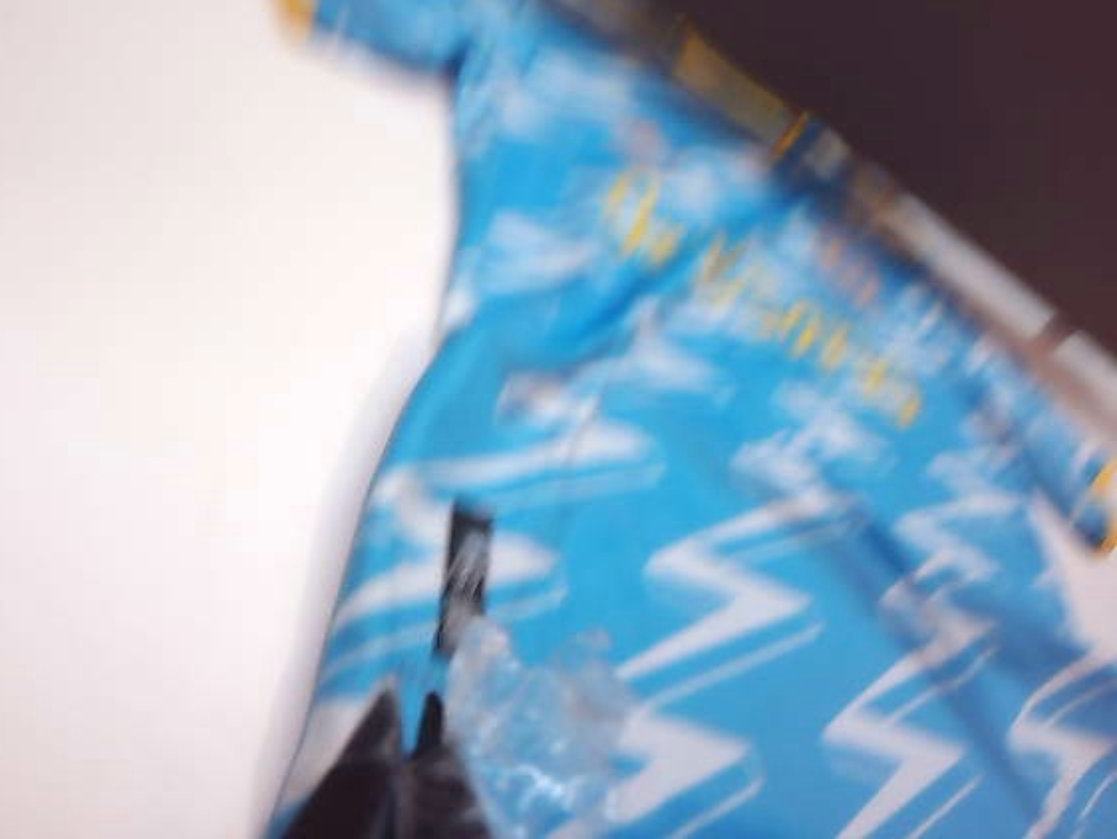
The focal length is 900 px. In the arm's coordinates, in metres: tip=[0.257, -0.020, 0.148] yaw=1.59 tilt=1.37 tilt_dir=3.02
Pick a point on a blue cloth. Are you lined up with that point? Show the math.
Blue cloth: at (756, 466)
Where the gripper would land if it went straight down: below the picture
Offset right in the picture: about 0.231 m
Offset up in the picture: about 0.230 m
Picture right, in the arm's axes = (cos(yaw), sin(yaw)) = (cos(1.59), sin(1.59)) = (-0.019, 1.000)
Picture up, in the arm's axes = (-sin(yaw), cos(yaw)) = (-1.000, -0.019)
Move = offset right * picture right + offset up * picture up = 0.231 * (-0.019, 1.000) + 0.230 * (-1.000, -0.019) = (-0.234, 0.227) m
Goal = tip + move = (0.257, -0.020) + (-0.234, 0.227) = (0.023, 0.207) m
Length of the move = sqrt((-0.234)^2 + 0.227^2) = 0.326 m
Lined up (within 0.02 m)? 0.326 >= 0.02, so no
